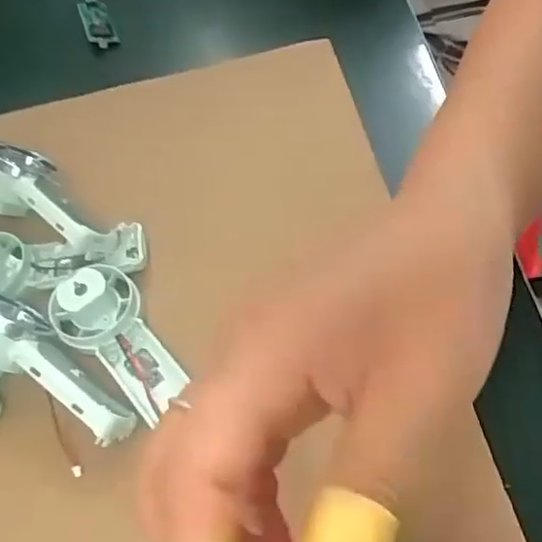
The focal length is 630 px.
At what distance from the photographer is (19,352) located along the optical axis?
265 mm

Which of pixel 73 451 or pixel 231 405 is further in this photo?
pixel 73 451

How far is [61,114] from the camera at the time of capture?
38.9 cm

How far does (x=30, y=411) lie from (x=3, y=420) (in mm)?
11

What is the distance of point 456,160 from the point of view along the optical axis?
0.229 metres

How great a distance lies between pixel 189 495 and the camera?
131mm

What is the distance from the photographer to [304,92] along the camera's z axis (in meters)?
0.371

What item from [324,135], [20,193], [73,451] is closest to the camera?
[73,451]

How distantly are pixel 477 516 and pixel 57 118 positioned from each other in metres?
0.318

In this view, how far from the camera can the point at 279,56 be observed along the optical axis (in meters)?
0.383

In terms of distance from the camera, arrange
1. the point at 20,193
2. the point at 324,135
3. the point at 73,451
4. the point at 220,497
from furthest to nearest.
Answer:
the point at 324,135 → the point at 20,193 → the point at 73,451 → the point at 220,497

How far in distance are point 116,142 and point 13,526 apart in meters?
0.218

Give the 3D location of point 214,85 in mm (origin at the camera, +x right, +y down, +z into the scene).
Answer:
(-34, -112, 381)

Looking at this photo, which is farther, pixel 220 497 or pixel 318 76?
pixel 318 76

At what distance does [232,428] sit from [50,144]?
295mm

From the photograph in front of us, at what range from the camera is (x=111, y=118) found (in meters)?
0.387

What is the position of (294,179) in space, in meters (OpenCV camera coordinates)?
(0.014, -0.053, 0.367)

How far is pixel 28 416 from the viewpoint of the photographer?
28.4 centimetres

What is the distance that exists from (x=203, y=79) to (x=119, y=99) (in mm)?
53

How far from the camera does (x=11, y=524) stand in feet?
0.874

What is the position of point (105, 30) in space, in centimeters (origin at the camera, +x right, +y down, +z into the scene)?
(-11.0, -15.9, 42.0)

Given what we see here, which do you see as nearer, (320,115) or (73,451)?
(73,451)

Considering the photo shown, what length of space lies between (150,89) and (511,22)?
210mm
